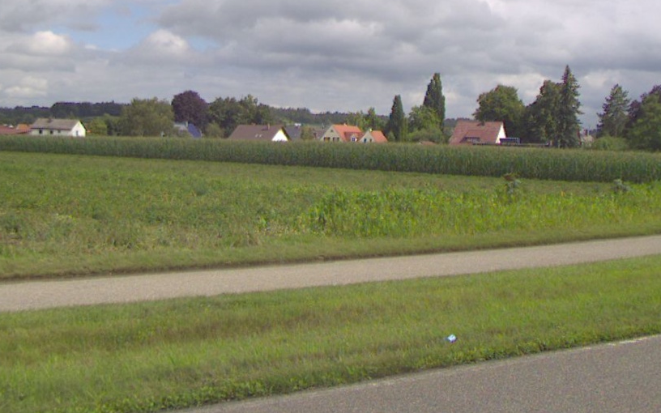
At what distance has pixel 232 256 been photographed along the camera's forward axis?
1248 centimetres

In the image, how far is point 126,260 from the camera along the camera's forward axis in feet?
37.7

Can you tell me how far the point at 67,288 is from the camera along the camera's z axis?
9.24 metres

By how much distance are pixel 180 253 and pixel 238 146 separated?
222 ft

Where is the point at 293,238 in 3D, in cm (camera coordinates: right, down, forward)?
(-68, 55, 1425)

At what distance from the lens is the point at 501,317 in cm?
778

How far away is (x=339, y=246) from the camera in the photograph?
1401cm

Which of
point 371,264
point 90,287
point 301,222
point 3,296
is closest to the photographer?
point 3,296

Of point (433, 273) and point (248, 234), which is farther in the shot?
point (248, 234)

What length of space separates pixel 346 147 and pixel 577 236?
55.6 m

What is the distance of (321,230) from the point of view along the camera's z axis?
1564 cm

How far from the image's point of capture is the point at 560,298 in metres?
9.59

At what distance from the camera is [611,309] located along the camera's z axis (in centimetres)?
843

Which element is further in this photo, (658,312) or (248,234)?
(248,234)

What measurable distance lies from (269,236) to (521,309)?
6917mm

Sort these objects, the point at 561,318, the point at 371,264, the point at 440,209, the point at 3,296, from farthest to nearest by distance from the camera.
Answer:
the point at 440,209 > the point at 371,264 > the point at 3,296 > the point at 561,318

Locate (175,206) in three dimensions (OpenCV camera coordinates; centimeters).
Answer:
(-482, -2, 2439)

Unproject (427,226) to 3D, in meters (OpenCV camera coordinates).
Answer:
(2.01, 0.39, 17.08)

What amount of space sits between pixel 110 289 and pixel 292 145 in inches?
2631

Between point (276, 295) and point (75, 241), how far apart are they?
4.51m

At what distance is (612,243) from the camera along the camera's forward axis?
1608cm

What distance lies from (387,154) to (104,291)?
61.9 metres

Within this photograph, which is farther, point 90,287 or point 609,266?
point 609,266
